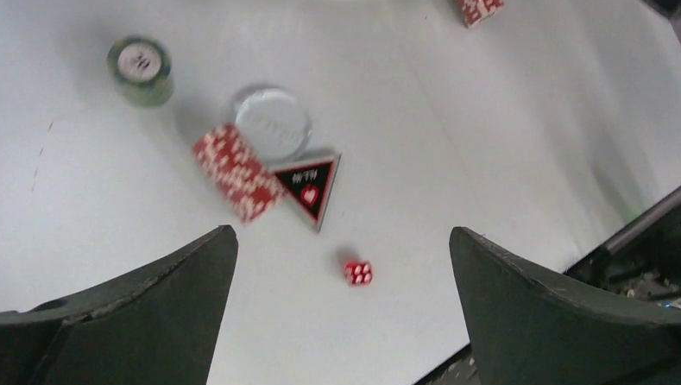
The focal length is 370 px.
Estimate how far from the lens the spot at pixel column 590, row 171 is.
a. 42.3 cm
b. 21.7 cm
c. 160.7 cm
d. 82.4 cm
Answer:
a. 42.3 cm
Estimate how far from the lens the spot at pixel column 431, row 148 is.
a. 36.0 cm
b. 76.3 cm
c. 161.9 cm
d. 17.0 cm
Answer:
a. 36.0 cm
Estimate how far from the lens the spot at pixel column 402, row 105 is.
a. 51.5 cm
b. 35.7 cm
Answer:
b. 35.7 cm
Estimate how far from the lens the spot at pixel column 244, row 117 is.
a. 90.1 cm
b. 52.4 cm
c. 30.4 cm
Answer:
c. 30.4 cm
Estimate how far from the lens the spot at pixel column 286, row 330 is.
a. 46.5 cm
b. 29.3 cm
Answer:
b. 29.3 cm
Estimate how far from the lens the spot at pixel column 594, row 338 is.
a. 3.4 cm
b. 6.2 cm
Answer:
b. 6.2 cm
